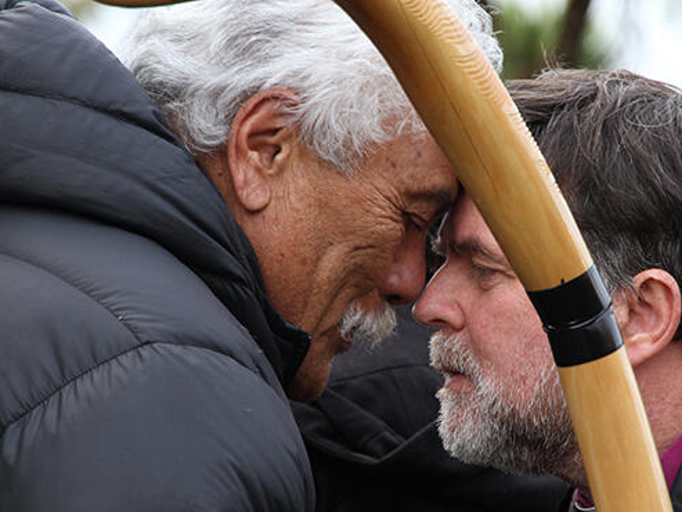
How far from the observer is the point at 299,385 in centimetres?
293

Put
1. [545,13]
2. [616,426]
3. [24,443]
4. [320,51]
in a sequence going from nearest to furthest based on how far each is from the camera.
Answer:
[24,443], [616,426], [320,51], [545,13]

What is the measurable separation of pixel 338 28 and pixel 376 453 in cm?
106

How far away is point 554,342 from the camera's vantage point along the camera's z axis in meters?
2.06

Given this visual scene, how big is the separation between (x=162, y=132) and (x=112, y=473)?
662 millimetres

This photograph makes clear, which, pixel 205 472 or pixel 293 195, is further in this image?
pixel 293 195

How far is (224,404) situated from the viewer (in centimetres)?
177

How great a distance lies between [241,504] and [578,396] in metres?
0.63

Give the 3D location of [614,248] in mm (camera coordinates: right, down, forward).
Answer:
(614, -17, 2818)

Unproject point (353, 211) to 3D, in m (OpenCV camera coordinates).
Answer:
(0.03, -0.10, 2.69)

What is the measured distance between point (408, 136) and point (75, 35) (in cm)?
86

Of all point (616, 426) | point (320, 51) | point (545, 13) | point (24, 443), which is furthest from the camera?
point (545, 13)

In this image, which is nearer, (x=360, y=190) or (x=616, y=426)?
(x=616, y=426)

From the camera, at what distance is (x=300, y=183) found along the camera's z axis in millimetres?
2632

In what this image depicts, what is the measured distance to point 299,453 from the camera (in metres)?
1.83

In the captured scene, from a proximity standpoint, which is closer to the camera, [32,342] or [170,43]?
[32,342]

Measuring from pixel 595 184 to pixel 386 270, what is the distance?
0.51 m

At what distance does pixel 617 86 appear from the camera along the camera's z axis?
2954mm

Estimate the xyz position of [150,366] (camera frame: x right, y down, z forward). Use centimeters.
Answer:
(-26, 15, 176)

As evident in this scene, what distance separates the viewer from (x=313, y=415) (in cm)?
313

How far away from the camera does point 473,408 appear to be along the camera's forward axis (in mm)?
2844

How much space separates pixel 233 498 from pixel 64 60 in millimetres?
780

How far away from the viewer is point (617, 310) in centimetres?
278
